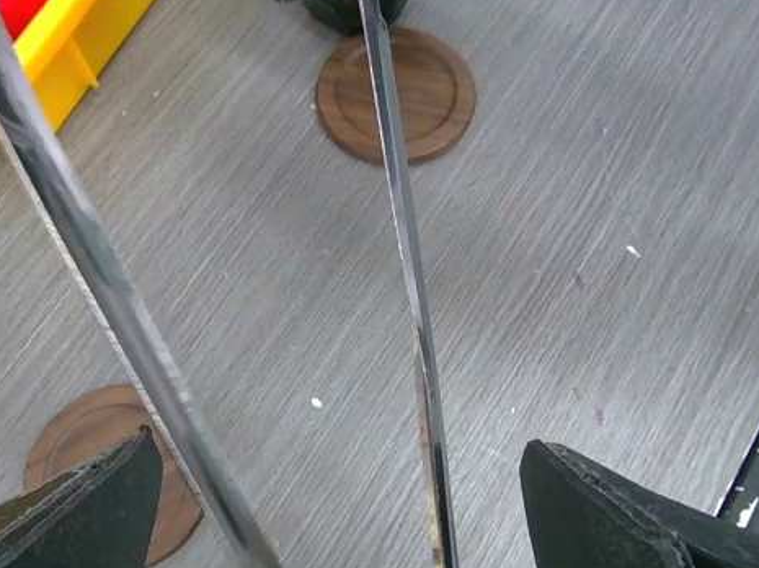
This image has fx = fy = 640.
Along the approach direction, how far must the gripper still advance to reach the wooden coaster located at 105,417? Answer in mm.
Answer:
about 103 millimetres
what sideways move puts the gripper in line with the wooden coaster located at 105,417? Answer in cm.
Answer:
left by 11.8 centimetres
